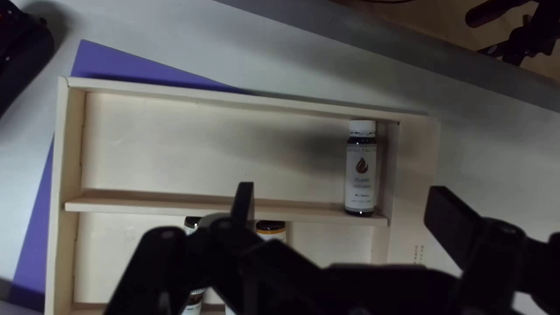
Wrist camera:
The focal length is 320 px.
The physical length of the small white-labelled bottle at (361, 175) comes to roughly 0.08 meters.
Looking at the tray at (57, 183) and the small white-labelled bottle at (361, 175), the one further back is the small white-labelled bottle.
